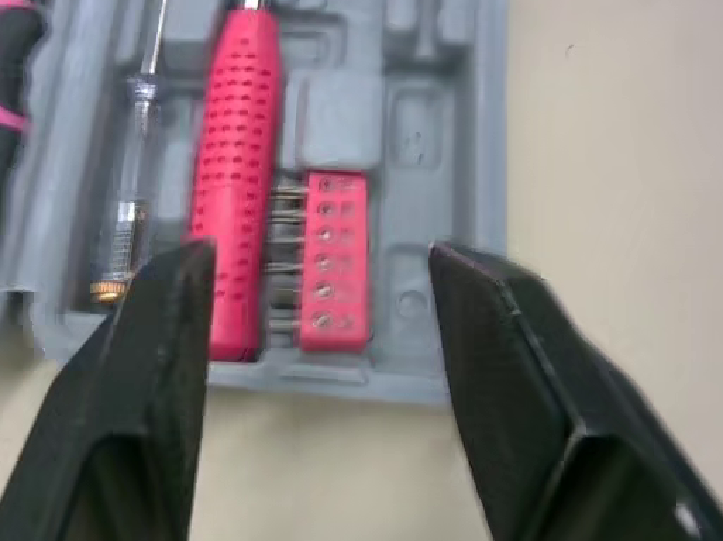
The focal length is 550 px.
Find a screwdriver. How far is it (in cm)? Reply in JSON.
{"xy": [238, 138], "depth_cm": 14.5}
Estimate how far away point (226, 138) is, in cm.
14.5
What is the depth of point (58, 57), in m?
0.159
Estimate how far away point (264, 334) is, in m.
0.137
